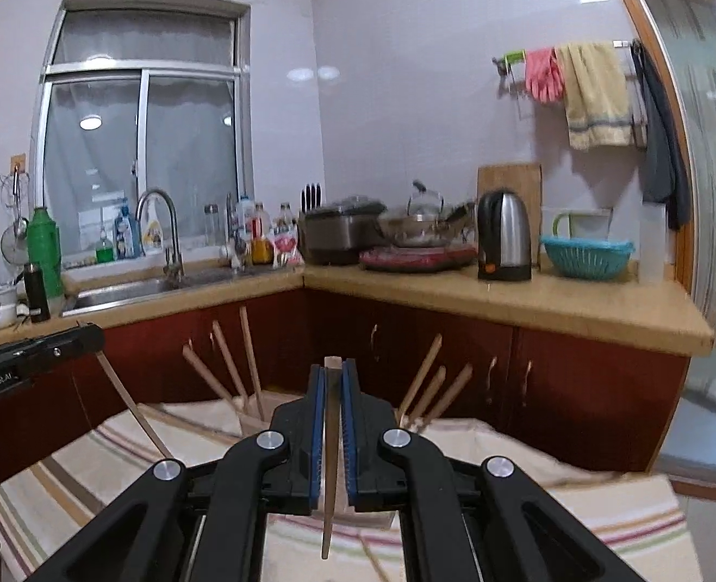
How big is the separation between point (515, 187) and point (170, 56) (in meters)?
1.83

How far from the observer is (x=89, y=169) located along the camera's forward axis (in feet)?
3.67

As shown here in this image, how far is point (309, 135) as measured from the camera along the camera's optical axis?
1720mm

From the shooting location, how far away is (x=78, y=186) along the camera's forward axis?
3.597 feet

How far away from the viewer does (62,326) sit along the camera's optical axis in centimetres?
58.8

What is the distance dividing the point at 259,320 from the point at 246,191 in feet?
2.88

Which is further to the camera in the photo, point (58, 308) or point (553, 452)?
point (58, 308)

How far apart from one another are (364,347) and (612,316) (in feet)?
2.18

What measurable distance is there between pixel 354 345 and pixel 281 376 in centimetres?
29.6

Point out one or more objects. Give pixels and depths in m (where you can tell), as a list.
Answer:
- small table [602,517]
- teal basket [586,253]: 0.694 m
- sink [123,297]
- rice cooker [341,230]: 1.161 m
- L-shaped counter [520,298]: 0.622 m
- kettle [503,234]: 0.745 m

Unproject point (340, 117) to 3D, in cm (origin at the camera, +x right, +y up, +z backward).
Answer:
(-8.3, 94.3, -164.1)

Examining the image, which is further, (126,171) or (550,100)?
(126,171)

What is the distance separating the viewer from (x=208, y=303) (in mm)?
878

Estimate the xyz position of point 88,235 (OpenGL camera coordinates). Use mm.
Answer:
(-1220, 259, -1144)

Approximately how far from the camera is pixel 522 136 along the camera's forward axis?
0.99 m

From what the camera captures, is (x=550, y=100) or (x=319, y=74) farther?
(x=319, y=74)

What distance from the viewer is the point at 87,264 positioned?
41.80 inches

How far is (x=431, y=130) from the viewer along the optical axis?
1.27m
